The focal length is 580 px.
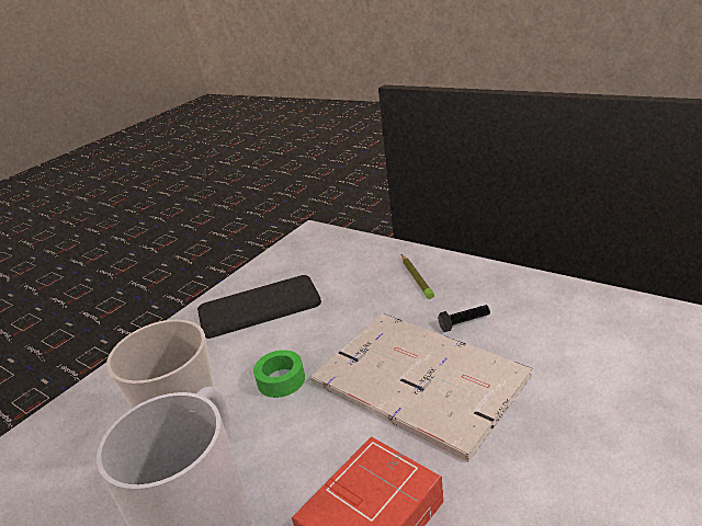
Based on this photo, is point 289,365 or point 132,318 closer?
point 289,365

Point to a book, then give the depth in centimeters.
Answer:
(425, 382), 54.0 centimeters

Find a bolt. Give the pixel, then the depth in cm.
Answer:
(461, 317), 61.2 cm

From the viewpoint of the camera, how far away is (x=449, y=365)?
0.556 metres

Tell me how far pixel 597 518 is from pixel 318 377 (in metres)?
0.266

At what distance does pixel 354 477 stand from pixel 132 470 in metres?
0.166

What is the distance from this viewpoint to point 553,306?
629mm

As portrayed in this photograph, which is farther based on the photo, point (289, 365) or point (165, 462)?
point (289, 365)

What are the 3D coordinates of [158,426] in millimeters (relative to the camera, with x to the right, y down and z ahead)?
(-147, 125, 440)

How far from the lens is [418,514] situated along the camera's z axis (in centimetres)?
41.1

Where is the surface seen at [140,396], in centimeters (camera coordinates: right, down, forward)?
(-16.7, 10.6, 45.9)

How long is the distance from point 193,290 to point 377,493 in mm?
1647

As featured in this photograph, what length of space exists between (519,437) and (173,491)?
0.915ft

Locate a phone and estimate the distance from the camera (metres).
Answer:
(258, 306), 0.687 metres

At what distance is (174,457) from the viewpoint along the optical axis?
46.0 centimetres

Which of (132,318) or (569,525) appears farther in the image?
(132,318)

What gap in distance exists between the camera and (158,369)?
1.738 feet

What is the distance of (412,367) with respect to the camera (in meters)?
0.560

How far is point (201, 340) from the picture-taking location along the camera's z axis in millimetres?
502

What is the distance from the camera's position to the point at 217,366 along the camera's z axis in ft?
2.013
